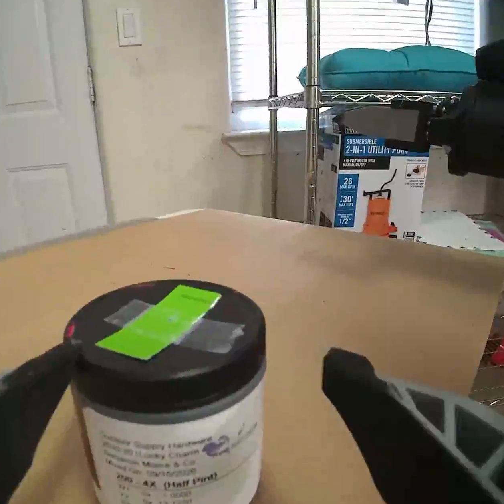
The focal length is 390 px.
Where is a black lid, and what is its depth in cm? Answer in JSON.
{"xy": [175, 356], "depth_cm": 11.6}
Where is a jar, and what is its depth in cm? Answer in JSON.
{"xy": [175, 461], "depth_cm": 11.7}
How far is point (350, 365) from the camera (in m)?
0.102
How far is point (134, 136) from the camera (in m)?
1.215
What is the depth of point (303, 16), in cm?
113.4
